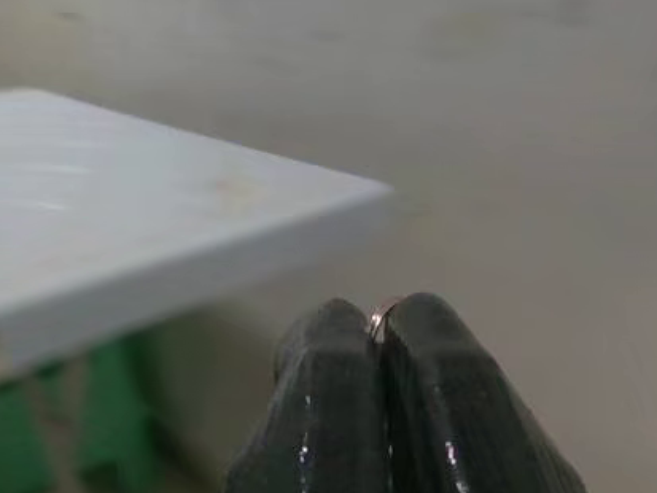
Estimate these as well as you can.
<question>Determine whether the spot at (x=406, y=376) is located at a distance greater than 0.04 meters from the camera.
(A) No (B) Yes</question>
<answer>B</answer>
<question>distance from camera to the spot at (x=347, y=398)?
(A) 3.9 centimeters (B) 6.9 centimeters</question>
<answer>B</answer>
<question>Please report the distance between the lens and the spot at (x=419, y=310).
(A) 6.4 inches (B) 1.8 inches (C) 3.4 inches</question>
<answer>C</answer>
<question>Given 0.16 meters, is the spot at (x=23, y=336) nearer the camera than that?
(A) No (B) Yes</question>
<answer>A</answer>
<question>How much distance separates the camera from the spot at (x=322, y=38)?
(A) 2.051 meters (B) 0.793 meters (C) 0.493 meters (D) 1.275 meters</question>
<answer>B</answer>
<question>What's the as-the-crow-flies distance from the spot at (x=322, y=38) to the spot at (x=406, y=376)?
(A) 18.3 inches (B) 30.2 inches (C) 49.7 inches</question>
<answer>B</answer>
